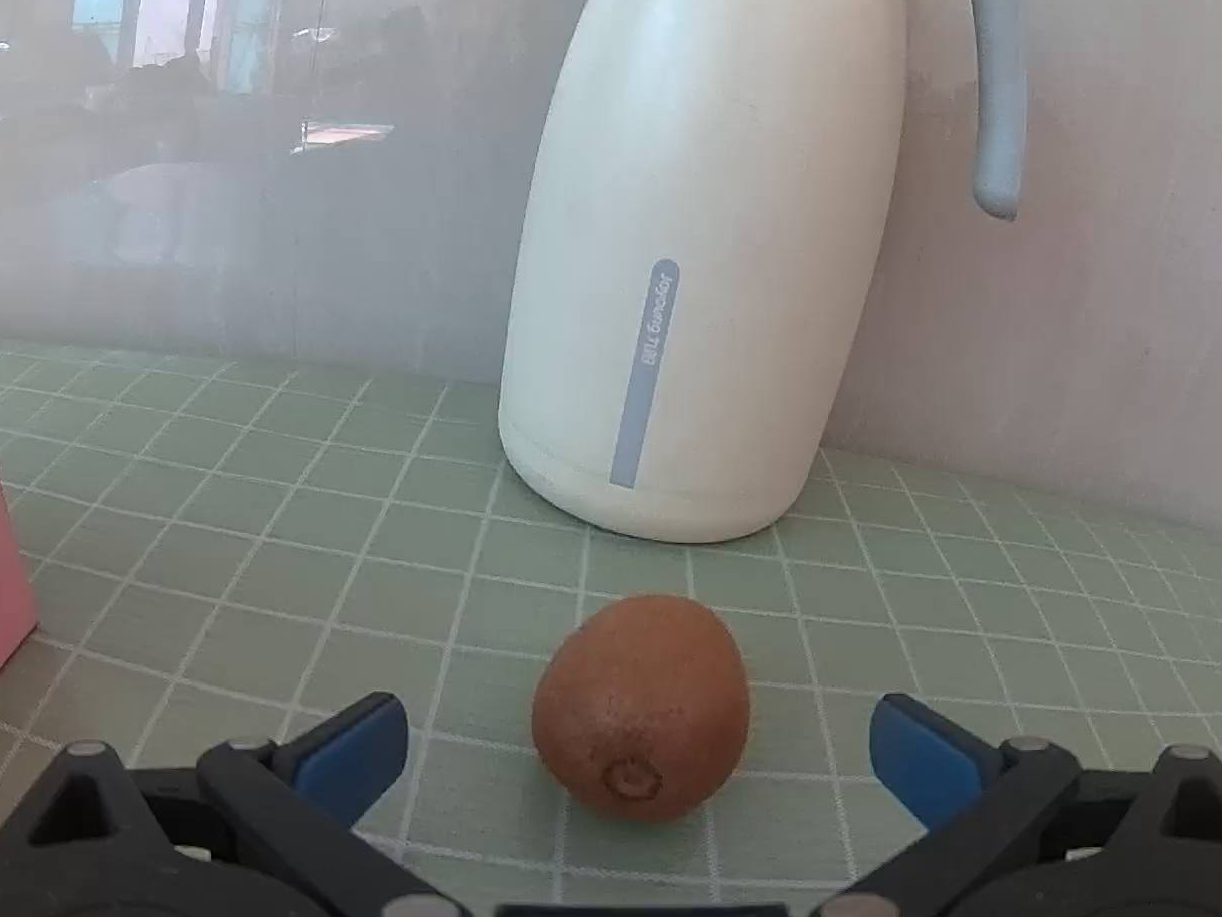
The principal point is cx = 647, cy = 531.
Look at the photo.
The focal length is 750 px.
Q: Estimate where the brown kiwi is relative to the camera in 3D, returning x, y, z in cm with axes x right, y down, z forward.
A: (-0.1, 3.6, 14.7)
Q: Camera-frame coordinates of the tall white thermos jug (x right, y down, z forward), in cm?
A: (2.0, -9.8, 20.0)
